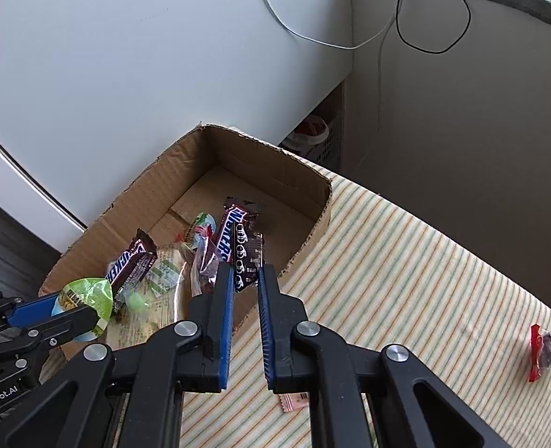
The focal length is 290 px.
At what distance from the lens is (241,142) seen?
27.9cm

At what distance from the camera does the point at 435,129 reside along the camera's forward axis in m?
0.557

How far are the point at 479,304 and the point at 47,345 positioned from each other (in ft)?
1.094

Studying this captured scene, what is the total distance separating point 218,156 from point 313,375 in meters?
0.290

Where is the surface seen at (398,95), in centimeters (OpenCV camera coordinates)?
(27.9, -27.2, 55.8)

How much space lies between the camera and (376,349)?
0.722ft

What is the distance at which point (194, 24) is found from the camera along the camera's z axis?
0.836 ft

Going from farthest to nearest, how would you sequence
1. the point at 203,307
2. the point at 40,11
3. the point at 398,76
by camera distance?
1. the point at 398,76
2. the point at 40,11
3. the point at 203,307

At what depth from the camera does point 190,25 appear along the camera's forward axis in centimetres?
25.3

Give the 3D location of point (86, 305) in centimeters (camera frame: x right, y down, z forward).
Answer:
(-11.7, 5.4, 15.1)

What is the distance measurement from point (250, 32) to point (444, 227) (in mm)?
730

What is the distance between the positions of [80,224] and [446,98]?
65.8 centimetres

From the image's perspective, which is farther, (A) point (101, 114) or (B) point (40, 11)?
(A) point (101, 114)

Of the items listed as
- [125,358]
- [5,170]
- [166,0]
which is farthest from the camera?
[166,0]

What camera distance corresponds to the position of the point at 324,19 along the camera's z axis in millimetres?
421

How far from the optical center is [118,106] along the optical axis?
9.55 inches

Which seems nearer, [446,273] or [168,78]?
[446,273]

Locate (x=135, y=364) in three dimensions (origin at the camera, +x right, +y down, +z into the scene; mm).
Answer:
(-36, 39, 65)

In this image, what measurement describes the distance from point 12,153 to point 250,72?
1.038ft

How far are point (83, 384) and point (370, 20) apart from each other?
649mm

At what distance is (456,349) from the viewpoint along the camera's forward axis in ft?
0.672

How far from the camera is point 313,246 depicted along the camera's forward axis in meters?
0.263

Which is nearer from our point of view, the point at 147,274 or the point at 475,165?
the point at 147,274
